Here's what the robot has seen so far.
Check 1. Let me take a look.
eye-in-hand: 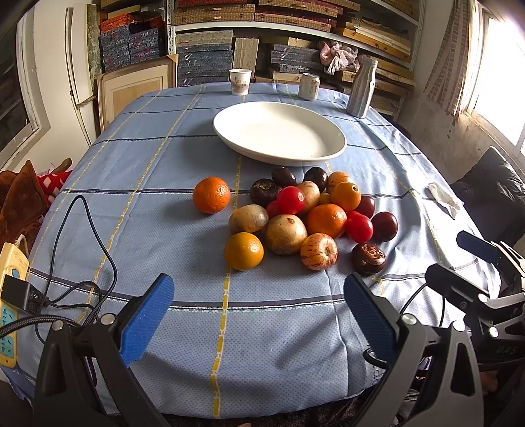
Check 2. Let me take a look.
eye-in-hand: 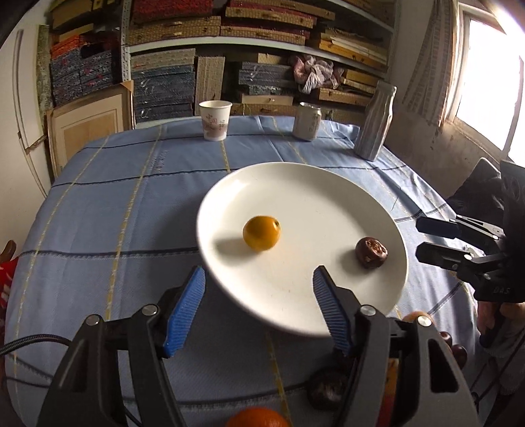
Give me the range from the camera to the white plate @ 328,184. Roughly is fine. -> 0.32 metres
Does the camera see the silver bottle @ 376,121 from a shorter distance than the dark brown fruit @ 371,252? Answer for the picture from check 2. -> No
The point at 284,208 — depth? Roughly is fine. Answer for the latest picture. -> 0.28 metres
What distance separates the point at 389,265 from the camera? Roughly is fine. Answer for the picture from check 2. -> 0.21 metres
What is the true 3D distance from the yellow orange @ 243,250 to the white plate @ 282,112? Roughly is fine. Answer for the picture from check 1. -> 0.39 metres
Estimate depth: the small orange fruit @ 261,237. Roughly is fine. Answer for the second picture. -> 0.20 metres
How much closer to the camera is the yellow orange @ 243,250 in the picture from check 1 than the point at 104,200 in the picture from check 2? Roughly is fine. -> 0.07 metres
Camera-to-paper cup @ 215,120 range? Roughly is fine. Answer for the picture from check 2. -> 0.41 metres
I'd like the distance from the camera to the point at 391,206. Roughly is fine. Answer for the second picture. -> 0.34 metres
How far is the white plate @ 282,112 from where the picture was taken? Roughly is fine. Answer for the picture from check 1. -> 0.45 metres
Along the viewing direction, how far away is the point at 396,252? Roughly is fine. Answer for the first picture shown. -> 0.22 metres
